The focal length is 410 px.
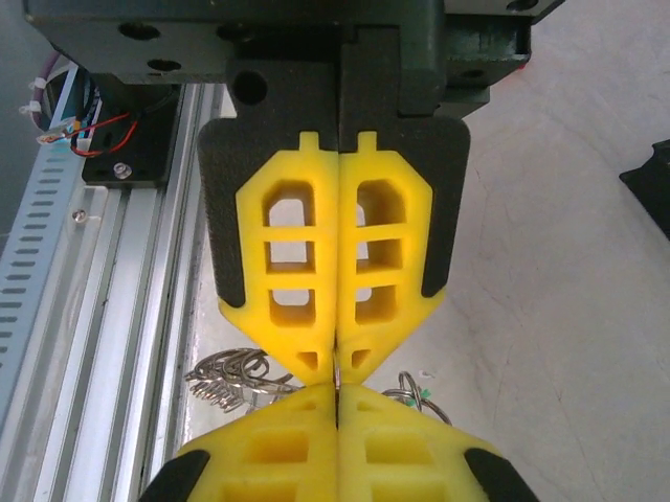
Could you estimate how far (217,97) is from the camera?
0.391 meters

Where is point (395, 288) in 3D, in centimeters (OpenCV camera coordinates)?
(1.5, 0.8, 9.3)

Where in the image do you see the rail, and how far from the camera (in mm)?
[116, 346], 289 mm

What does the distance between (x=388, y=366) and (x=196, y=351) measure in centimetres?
13.5

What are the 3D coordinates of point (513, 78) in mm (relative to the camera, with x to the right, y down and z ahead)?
(182, -172, 405)

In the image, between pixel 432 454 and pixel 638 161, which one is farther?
pixel 638 161

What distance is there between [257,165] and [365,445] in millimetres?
53

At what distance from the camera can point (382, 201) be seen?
0.091 m

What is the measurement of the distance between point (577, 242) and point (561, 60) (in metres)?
0.212

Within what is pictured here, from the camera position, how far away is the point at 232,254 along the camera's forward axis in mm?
84

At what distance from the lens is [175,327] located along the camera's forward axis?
297 millimetres

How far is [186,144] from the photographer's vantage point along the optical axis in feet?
1.197

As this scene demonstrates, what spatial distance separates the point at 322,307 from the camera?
0.297 feet

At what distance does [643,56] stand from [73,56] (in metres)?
0.532

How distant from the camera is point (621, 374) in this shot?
0.285 metres

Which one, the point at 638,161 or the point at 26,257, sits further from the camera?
the point at 638,161

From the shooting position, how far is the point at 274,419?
7.4 cm

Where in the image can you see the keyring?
[225,382]

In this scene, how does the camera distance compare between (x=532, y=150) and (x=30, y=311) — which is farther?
(x=532, y=150)
